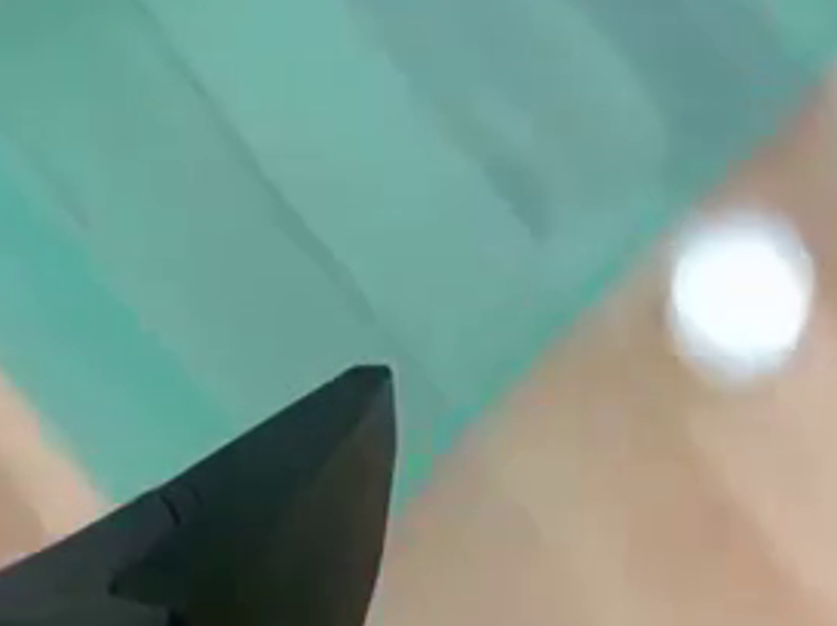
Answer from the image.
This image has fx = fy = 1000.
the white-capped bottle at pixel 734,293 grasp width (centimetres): 4
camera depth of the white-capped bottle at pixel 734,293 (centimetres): 26
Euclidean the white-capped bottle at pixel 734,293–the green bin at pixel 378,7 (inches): 5
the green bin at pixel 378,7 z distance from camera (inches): 11
